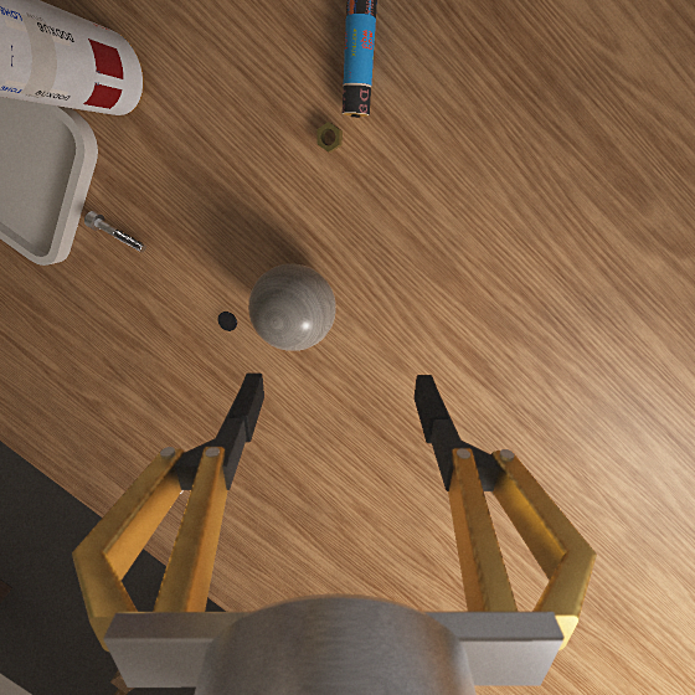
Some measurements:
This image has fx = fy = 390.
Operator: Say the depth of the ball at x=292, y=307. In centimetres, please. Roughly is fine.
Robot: I'd say 27 centimetres.
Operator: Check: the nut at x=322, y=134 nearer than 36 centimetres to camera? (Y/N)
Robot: Y
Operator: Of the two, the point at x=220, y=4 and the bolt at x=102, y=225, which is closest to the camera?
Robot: That would be the point at x=220, y=4.
